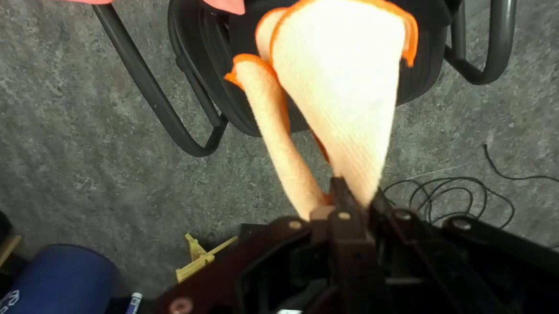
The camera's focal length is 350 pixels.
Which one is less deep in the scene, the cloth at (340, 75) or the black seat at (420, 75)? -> cloth
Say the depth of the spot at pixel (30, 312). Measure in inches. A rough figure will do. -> 69
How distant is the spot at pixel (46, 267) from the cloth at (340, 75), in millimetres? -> 2265
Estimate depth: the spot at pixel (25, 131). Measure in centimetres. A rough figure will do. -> 153
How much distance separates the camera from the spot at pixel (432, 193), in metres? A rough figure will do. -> 1.67
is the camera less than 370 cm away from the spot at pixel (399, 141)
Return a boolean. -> True
